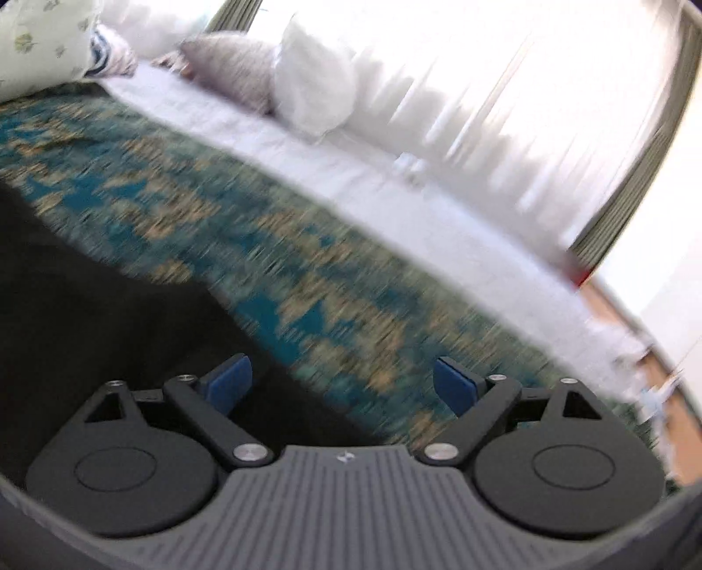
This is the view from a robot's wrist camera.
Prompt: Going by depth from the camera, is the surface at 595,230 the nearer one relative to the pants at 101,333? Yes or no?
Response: no

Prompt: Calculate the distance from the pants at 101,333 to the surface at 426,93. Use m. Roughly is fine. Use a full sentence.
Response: The distance of the pants at 101,333 from the surface at 426,93 is about 1.56 metres.

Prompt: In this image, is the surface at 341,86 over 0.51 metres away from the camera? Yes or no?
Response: yes

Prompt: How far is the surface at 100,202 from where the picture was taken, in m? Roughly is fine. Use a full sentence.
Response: In camera coordinates, the surface at 100,202 has a depth of 0.23 metres.

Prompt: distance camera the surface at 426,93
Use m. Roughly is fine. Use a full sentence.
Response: In camera coordinates, the surface at 426,93 has a depth of 1.31 metres.

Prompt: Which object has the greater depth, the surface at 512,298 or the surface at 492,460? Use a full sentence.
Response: Of the two, the surface at 512,298 and the surface at 492,460, the farther is the surface at 512,298.

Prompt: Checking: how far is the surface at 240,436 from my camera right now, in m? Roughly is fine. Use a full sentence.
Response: The camera is separated from the surface at 240,436 by 0.06 metres.

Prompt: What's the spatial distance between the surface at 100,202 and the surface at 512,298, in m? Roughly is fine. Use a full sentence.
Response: The surface at 512,298 lies at a distance from the surface at 100,202 of about 0.73 metres.

